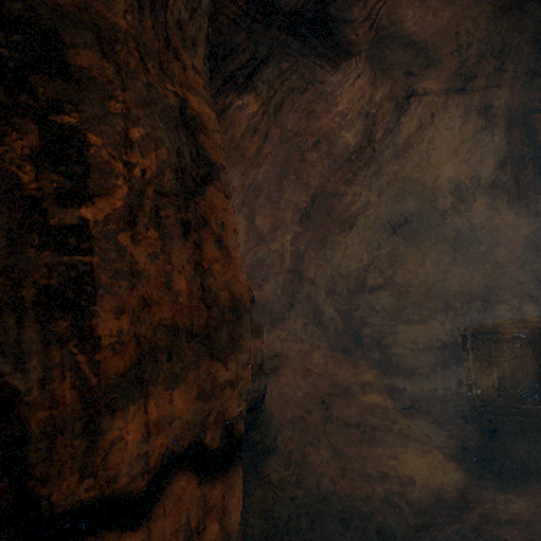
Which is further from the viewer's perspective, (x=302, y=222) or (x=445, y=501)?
(x=302, y=222)

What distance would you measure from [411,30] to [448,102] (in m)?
2.87

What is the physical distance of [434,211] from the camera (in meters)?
10.1

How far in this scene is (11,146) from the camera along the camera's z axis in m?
1.76

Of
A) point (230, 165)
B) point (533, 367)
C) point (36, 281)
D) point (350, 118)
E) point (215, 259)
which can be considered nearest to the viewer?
point (36, 281)

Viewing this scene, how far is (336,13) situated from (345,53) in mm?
602

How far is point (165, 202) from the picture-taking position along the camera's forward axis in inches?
82.4

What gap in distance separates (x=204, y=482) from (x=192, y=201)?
106cm

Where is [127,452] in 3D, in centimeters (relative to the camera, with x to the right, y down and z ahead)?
(-42, 54, 181)

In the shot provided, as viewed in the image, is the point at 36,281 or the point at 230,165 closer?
the point at 36,281

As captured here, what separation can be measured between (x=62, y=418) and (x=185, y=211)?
33.4 inches

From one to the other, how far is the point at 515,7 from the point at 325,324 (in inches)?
204

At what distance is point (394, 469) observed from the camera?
19.3 ft

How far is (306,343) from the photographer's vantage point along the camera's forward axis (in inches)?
266

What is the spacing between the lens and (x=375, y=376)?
684cm

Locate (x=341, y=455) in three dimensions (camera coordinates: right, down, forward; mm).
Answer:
(740, 1844, 5715)

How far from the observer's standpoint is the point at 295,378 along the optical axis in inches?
247

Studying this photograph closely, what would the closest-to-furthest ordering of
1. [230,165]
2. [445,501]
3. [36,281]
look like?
[36,281], [230,165], [445,501]

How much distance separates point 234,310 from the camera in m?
2.35

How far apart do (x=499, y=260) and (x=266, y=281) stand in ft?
17.0

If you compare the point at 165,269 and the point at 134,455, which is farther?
the point at 165,269

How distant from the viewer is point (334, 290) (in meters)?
9.24

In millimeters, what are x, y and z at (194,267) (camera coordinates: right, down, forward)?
(-276, -16, 2187)
